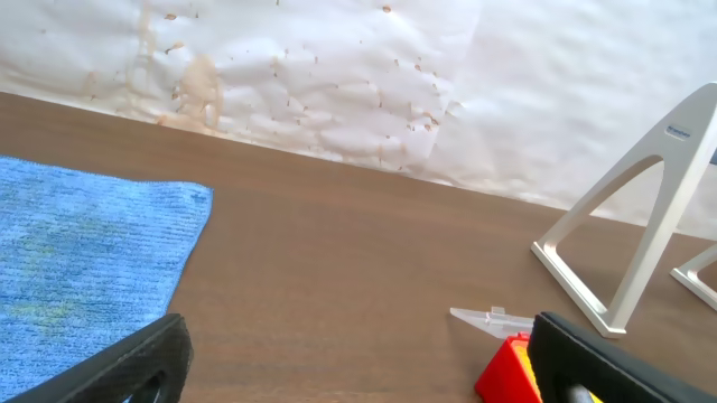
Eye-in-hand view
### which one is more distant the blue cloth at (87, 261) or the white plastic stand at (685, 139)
the white plastic stand

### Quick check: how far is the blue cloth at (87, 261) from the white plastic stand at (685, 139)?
579 mm

